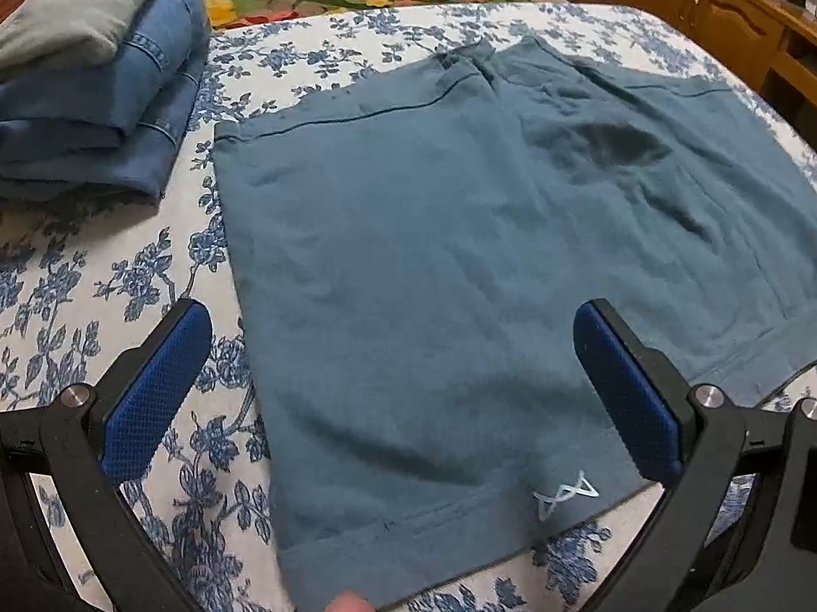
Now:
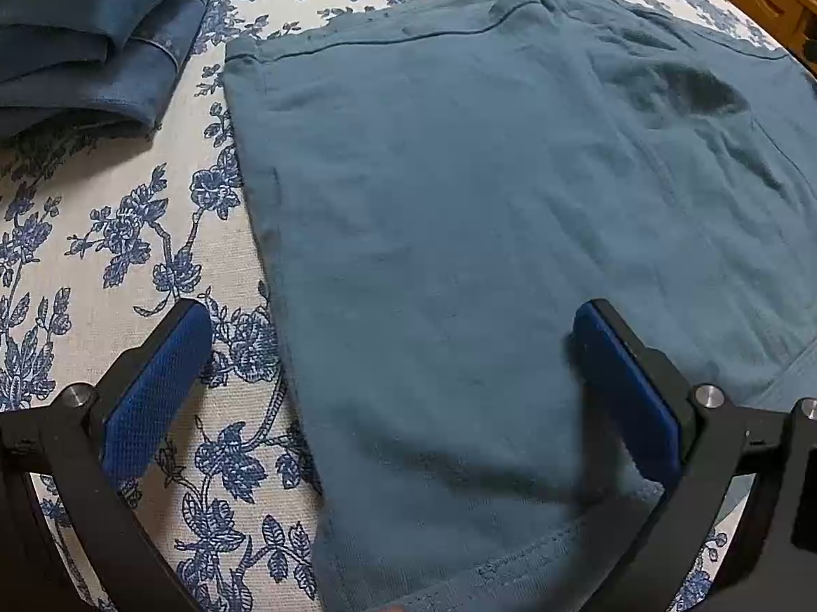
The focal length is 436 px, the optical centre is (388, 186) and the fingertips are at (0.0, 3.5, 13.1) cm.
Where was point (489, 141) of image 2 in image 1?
[417, 206]
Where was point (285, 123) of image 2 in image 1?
[260, 194]
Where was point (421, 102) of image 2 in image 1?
[370, 172]
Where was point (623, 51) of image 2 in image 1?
[555, 111]
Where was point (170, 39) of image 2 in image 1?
[169, 122]
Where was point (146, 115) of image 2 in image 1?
[152, 188]
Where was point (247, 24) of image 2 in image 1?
[233, 102]
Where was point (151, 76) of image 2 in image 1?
[155, 155]
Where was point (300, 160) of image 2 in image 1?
[270, 225]
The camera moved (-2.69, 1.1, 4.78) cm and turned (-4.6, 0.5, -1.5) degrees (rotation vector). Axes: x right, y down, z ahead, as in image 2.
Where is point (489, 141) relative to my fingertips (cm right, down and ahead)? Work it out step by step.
Same point in image 1: (417, 206)
Lens distortion: small
Without the rotation = (417, 206) rotated by (4.6, -0.5, 1.5) degrees = (413, 172)
Disparity in x = 413 - 489 = -76 px
Pixels from centre = 413 - 388 = 25 px
Depth = (focal length · move right - pixels from centre · move ahead) / disparity = (436 · (-2.69) - 25 · 4.78) / (-76) = (-1172.84 - 119.5) / (-76) = -1292.34 / (-76) = 17.0 cm
Right of the camera = (x - centre x) · depth / focal length = (489 - 388) · 17.0 / 436 = 3.9 cm
Down from the camera = (y - centre y) · depth / focal length = (141 - 186) · 17.0 / 436 = -1.8 cm
From the fingertips = (right, down, depth) - fingertips = (3.9, -1.8, 17.0) - (0.0, 3.5, 13.1) = (3.9, -5.3, 3.9) cm
Between the fingers? no
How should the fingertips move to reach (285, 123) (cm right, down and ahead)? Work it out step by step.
Same point in image 1: (260, 194)
Lens distortion: too large to triangulate
Estimated depth ≈ 17.1 cm
Right of the camera ≈ -4.2 cm
Down from the camera ≈ -2.5 cm
From the fingertips = (right, down, depth) - fingertips = (-4.2, -2.5, 17.1) - (0.0, 3.5, 13.1) = (-4.2, -6.0, 4.0) cm
Between the fingers? no
